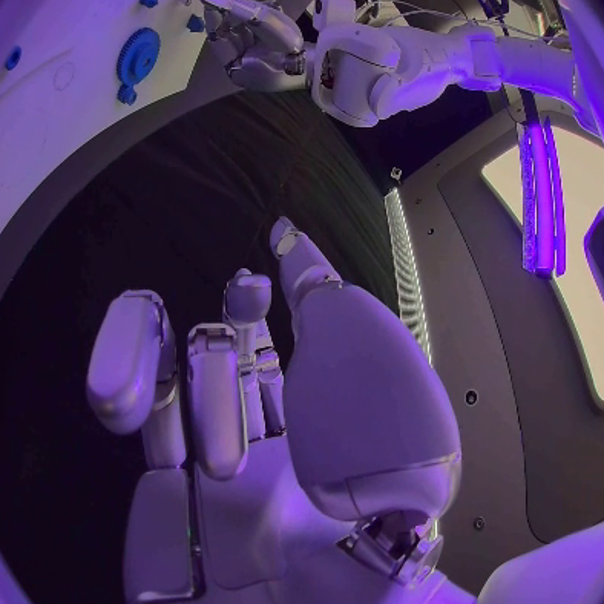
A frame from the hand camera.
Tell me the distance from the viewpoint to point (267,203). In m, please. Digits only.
0.994
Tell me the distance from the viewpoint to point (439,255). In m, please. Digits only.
1.679
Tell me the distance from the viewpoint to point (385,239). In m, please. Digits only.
2.148
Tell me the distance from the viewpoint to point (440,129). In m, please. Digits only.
2.132
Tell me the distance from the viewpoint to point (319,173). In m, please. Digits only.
1.532
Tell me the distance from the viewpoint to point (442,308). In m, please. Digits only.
1.426
